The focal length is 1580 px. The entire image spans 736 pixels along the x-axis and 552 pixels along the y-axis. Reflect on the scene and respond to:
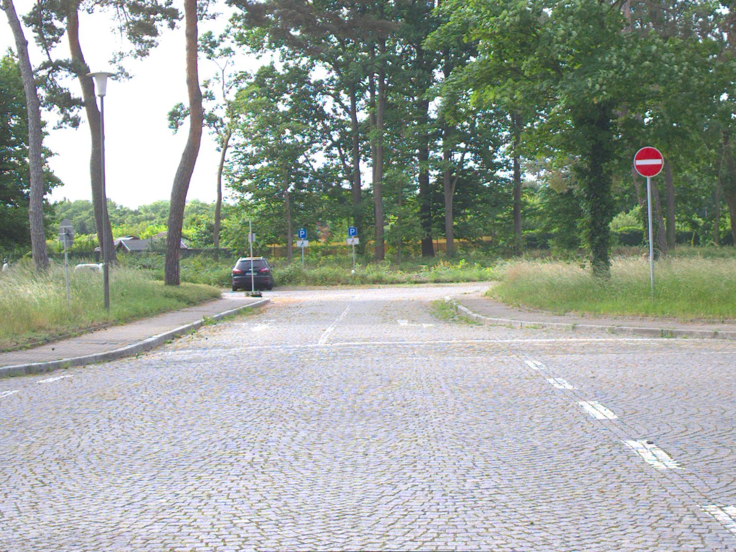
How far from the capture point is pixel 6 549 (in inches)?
321

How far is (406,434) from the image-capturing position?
12651mm

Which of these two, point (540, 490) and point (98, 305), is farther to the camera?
point (98, 305)

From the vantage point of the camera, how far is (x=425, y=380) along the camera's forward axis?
58.8 feet

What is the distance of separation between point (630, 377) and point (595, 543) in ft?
32.8

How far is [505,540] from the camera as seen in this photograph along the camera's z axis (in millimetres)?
8107

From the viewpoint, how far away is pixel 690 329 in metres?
27.3

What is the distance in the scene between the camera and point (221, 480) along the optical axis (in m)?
10.4

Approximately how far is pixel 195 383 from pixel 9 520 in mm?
9034

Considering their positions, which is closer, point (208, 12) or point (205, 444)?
point (205, 444)

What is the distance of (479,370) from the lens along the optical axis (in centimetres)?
1942

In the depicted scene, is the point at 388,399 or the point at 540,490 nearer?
the point at 540,490

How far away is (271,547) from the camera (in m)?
7.98

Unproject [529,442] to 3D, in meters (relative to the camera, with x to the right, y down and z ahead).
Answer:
(1.23, 1.26, 12.06)

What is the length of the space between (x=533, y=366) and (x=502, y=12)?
14.2 metres

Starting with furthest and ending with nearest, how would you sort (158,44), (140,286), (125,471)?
1. (158,44)
2. (140,286)
3. (125,471)

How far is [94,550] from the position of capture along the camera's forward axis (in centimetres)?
797

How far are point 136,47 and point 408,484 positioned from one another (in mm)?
48020

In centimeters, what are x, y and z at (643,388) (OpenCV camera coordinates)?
(289, 117, 1652)

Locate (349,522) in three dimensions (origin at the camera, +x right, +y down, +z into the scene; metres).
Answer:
(-0.10, 1.35, 8.67)

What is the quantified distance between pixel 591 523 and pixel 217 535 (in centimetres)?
202

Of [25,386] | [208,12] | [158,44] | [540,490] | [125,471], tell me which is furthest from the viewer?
[158,44]

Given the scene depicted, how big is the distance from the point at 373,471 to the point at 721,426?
371 centimetres
